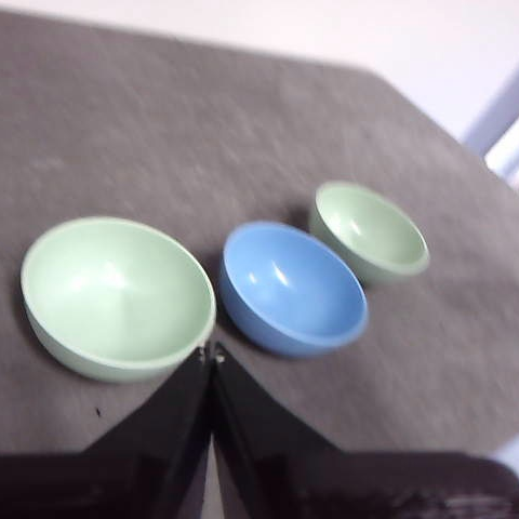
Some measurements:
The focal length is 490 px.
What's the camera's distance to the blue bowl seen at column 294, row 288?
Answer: 48.6 centimeters
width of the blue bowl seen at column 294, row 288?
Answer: 13.3 centimeters
